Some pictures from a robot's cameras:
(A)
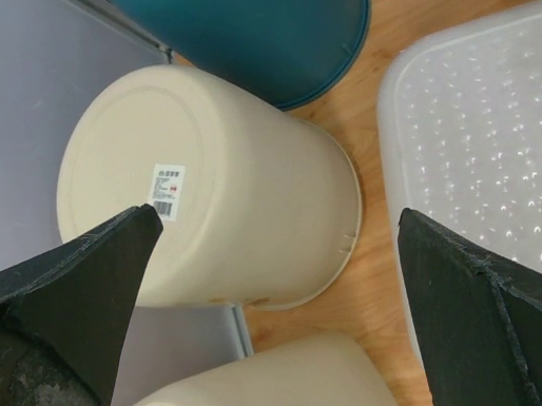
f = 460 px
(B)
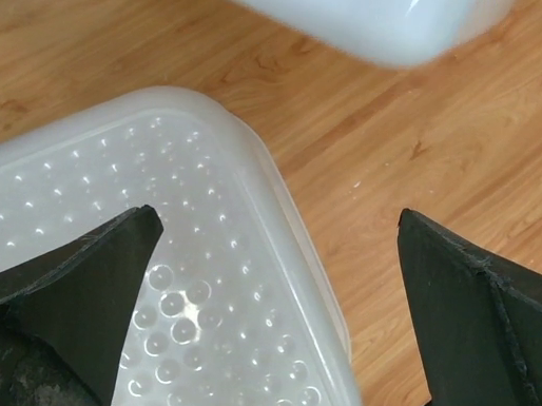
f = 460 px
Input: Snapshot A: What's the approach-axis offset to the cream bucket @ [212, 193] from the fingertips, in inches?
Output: 4.3 inches
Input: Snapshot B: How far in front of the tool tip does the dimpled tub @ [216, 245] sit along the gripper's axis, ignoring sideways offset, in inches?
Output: 2.5 inches
